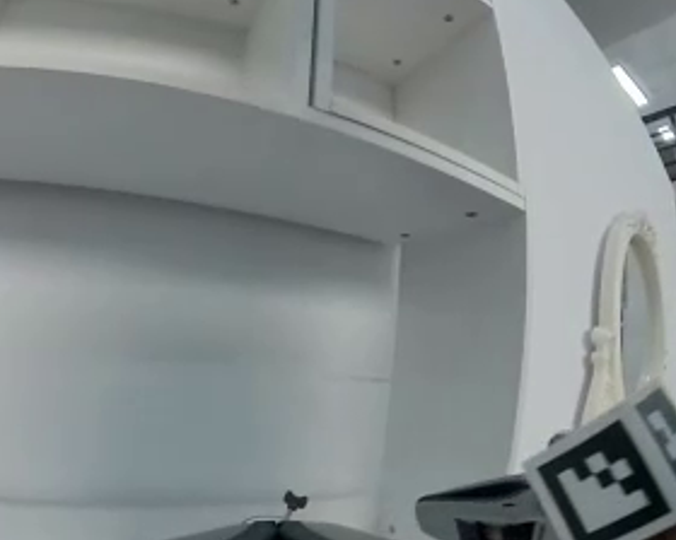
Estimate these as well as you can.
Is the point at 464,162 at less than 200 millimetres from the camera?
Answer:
no
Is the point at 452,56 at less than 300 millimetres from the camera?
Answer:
no
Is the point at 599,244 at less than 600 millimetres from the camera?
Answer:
no
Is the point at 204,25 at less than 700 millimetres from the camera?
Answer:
yes
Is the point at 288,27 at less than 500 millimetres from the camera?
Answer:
yes
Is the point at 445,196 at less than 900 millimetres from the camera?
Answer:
yes
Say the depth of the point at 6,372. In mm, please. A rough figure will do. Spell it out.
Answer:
three hundred thirty-one millimetres
